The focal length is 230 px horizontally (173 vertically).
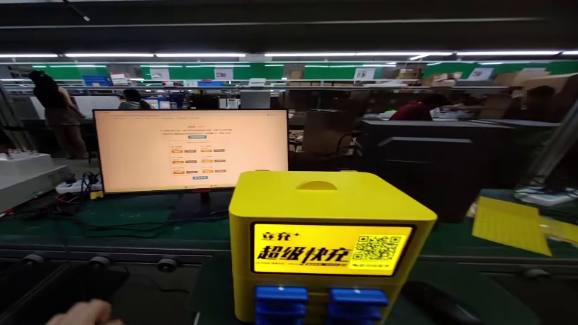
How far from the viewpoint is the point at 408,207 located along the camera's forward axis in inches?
11.58

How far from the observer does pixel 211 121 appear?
0.625 meters

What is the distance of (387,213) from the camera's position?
0.896ft

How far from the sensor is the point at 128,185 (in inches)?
22.95

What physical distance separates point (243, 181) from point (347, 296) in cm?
25.1

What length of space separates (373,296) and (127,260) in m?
0.537

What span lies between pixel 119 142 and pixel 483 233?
42.11 inches

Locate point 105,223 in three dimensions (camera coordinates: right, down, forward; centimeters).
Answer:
(-51.8, 22.7, 55.2)

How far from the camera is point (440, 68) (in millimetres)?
3850

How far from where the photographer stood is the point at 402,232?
0.906ft

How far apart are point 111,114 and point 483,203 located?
48.84 inches

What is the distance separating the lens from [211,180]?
0.639 m

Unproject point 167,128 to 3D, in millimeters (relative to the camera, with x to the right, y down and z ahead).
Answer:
(-344, -130, 594)

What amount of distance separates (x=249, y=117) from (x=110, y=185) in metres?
0.477

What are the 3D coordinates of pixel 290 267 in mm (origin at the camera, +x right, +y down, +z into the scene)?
(0, 179, 286)

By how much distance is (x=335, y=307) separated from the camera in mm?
311

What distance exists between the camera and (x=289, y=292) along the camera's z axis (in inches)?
11.71

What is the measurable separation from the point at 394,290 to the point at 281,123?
1.807ft
